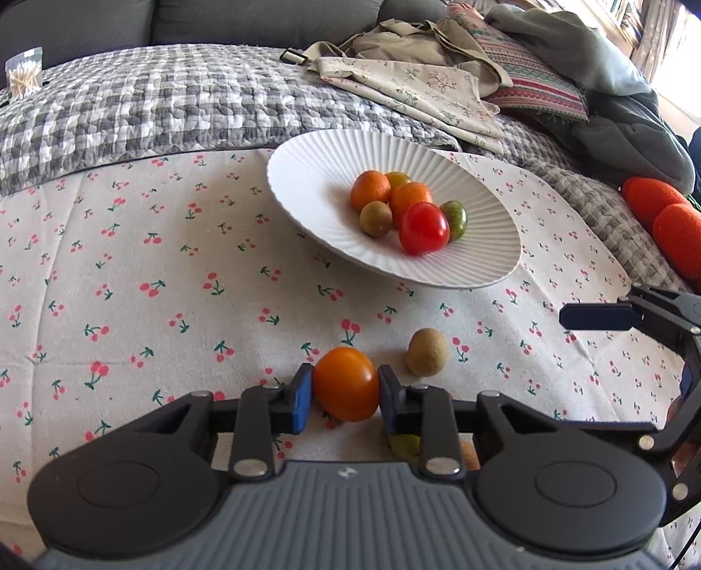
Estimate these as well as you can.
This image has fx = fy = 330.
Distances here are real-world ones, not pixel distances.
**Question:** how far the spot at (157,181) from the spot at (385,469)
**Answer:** ~0.295 metres

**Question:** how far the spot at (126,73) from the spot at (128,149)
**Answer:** ~0.162 metres

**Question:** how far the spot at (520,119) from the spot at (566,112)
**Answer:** ~0.115 metres

